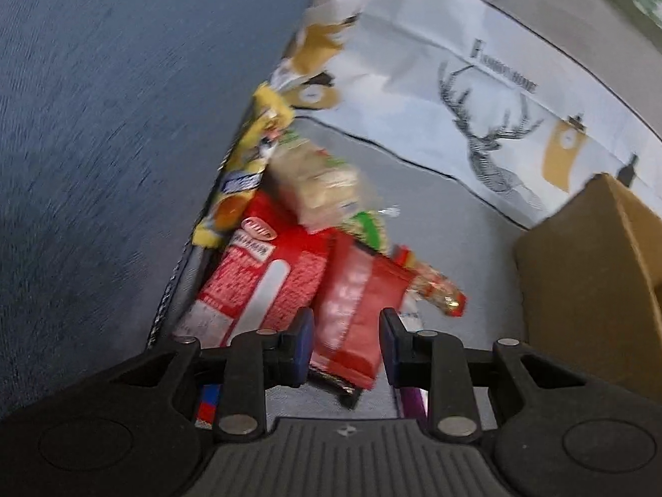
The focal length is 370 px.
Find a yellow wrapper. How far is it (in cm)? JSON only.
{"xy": [250, 152], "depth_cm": 23.7}
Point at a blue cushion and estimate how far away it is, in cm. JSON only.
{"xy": [84, 91], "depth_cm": 8.0}
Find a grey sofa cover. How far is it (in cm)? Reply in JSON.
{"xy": [460, 212], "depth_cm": 35.7}
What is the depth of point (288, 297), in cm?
20.2
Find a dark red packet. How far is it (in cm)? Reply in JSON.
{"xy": [355, 318], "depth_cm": 20.9}
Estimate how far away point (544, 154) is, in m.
0.512
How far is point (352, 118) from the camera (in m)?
0.366
